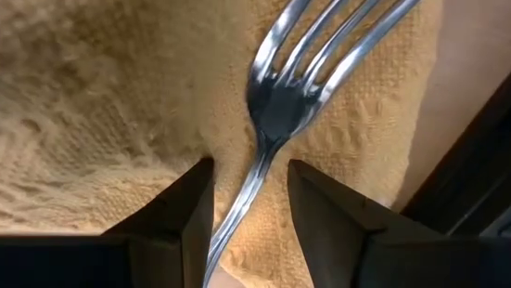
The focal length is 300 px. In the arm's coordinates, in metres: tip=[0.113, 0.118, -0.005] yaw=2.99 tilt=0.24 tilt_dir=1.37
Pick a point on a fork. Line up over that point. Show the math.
Fork: at (279, 111)
Going straight down, the gripper lands at: (255, 170)
Gap right in the picture ~ 0.005 m
Gap up in the picture ~ 0.027 m
Picture right, in the arm's axes = (cos(yaw), sin(yaw)) = (cos(2.99), sin(2.99)) = (-0.989, 0.151)
Picture up, in the arm's axes = (-sin(yaw), cos(yaw)) = (-0.151, -0.989)
Move = gap right * picture right + gap up * picture up = 0.005 * (-0.989, 0.151) + 0.027 * (-0.151, -0.989) = (-0.009, -0.026) m
Target = tip + move = (0.113, 0.118) + (-0.009, -0.026) = (0.104, 0.092) m
Distance to move = sqrt((-0.009)**2 + (-0.026)**2) = 0.028 m
Lined up already (within 0.02 m)? 0.028 >= 0.02, so no
